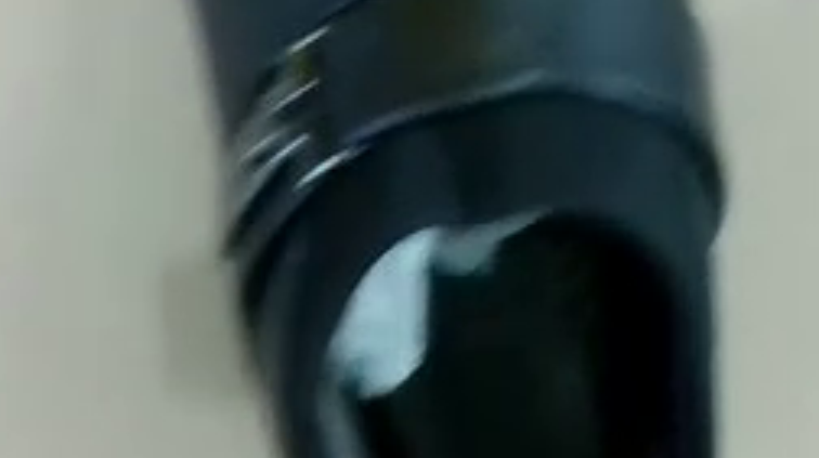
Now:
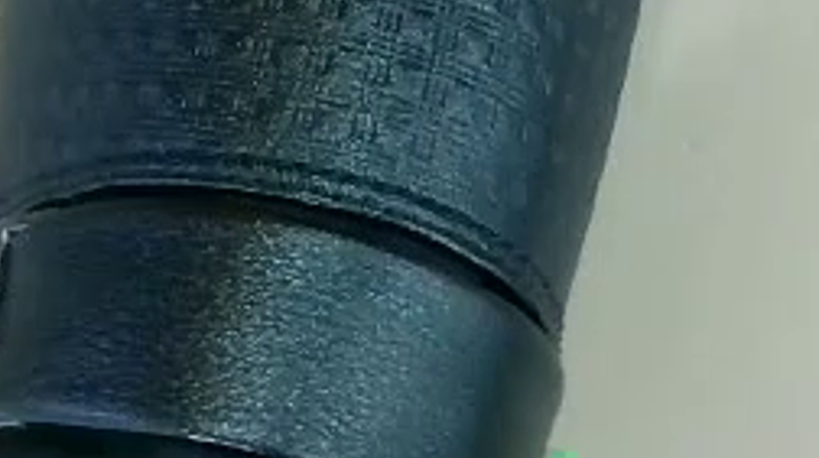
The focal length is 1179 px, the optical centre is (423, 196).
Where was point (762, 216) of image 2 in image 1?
[772, 18]
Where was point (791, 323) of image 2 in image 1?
[817, 96]
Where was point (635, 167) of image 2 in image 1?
out of view
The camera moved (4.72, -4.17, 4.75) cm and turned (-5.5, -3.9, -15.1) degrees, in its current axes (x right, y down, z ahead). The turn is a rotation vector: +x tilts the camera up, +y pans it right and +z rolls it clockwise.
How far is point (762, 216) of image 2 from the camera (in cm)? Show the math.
Match in image 1: (772, 18)
Lens distortion: too large to triangulate
Depth ≈ 19.1 cm
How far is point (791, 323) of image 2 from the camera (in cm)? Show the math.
Match in image 1: (817, 96)
Lens distortion: too large to triangulate
Depth ≈ 19.7 cm
